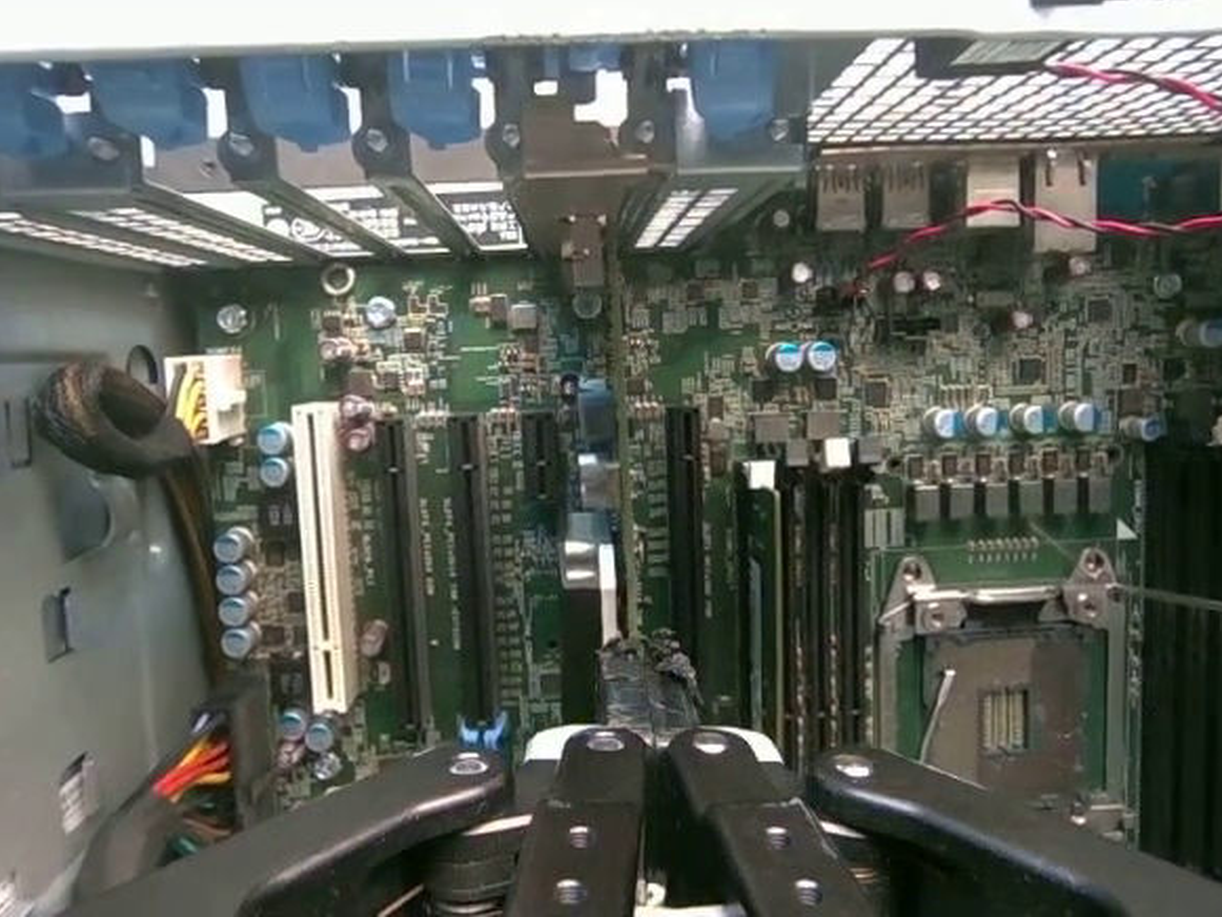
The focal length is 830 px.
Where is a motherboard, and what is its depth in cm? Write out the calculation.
Pixel: (829, 480)
Opposite edges: (215, 486), (1142, 526)
Apparent span = sqrt((1142 - 215)**2 + (526 - 486)**2) = 928 px
Physical span ~ 27.3 cm
Depth = focal length * physical span / apparent span = 830 * 27.3 / 928 = 24.4 cm
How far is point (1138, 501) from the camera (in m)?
0.246
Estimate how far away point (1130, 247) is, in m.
0.240
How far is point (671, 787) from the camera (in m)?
0.108
